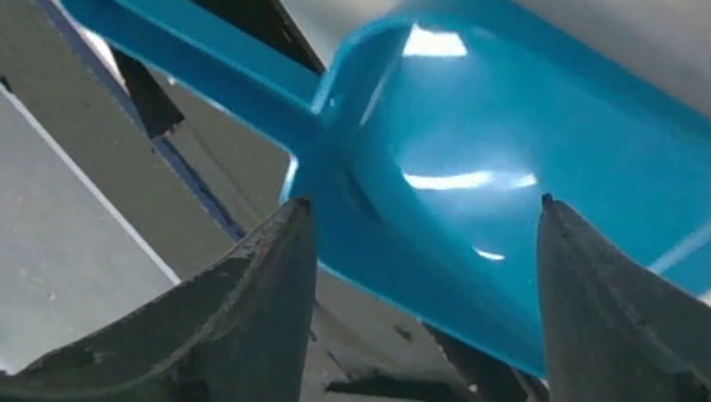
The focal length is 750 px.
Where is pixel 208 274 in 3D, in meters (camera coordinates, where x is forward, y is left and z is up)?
(0.107, 0.020, -0.010)

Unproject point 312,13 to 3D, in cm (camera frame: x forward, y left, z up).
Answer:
(19.6, 1.1, 5.0)

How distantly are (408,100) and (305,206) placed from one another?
0.070m

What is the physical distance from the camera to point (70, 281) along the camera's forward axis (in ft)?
1.363

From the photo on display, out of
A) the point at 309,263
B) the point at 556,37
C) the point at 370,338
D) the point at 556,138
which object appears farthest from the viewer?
the point at 370,338

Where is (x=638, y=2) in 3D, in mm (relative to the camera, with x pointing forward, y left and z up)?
(146, -58, 41)

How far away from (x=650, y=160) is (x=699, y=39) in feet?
0.116

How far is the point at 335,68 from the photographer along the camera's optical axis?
169 mm

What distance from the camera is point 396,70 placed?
19.1 cm

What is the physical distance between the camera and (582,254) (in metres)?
0.107

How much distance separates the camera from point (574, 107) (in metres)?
0.172

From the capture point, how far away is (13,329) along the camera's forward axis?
1.767 feet

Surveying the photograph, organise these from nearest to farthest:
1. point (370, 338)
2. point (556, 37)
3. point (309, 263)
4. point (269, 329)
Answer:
point (269, 329) → point (309, 263) → point (556, 37) → point (370, 338)

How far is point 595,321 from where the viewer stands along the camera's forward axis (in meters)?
0.093

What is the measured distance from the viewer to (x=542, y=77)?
17.1 centimetres

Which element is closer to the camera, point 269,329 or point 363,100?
point 269,329

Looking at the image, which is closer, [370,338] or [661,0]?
[661,0]

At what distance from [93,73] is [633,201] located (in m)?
0.180

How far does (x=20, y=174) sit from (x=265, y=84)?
21.0cm

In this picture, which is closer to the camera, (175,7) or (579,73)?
(579,73)

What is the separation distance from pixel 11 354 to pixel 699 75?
21.97 inches

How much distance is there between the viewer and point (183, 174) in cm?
28.0

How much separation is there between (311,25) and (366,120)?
0.031 meters
